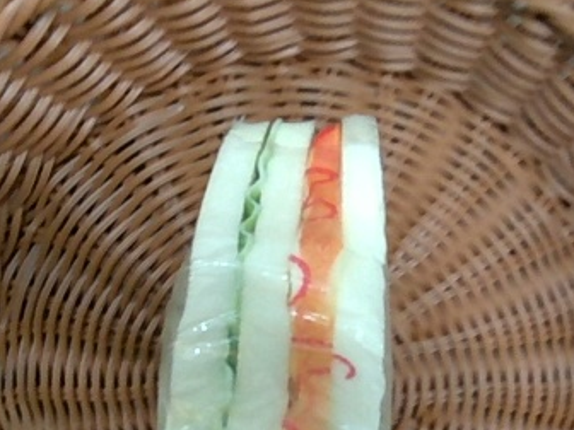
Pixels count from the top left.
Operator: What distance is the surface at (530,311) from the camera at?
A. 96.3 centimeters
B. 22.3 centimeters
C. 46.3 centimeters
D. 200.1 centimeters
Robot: B
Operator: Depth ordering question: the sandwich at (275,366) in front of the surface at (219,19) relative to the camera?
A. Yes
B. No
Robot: A
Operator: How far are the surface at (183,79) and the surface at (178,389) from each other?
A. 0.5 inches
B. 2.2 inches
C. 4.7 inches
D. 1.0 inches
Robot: C
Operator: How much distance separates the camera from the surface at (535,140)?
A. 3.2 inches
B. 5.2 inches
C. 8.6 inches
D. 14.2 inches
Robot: C
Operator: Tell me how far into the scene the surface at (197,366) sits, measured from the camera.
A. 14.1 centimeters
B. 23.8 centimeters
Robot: A
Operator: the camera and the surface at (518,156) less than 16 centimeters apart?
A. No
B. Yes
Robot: A
